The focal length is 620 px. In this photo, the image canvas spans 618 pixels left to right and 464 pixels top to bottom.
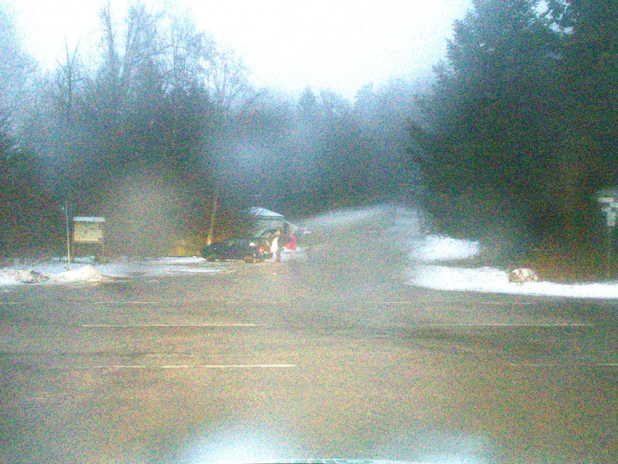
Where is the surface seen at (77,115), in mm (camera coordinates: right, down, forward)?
(-11867, -5709, 31686)

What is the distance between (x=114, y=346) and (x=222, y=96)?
3309 cm

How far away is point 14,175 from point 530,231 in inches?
1203

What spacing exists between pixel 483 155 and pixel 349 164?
31.2 m

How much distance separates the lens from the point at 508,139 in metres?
32.7

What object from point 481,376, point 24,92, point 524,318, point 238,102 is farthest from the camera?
point 238,102

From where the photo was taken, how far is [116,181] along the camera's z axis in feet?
110

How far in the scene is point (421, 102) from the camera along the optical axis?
3746cm

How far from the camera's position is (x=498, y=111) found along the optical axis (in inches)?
1343

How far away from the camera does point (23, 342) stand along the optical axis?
350 inches

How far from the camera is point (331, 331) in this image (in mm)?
9882

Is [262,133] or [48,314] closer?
[48,314]

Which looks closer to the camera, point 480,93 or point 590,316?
point 590,316

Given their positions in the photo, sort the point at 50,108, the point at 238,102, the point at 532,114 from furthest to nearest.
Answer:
1. the point at 238,102
2. the point at 532,114
3. the point at 50,108

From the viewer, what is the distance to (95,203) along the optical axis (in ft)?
108

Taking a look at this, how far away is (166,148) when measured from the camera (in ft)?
122

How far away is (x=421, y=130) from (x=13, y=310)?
103 feet

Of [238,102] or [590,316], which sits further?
[238,102]

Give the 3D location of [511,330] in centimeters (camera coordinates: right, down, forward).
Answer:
(335, 155, 1045)

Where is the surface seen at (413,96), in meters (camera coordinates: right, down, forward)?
(6.25, -7.70, 37.45)

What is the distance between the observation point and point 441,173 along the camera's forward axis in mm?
35315

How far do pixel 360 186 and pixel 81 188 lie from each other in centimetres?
3636

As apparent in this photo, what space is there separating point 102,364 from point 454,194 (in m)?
30.2
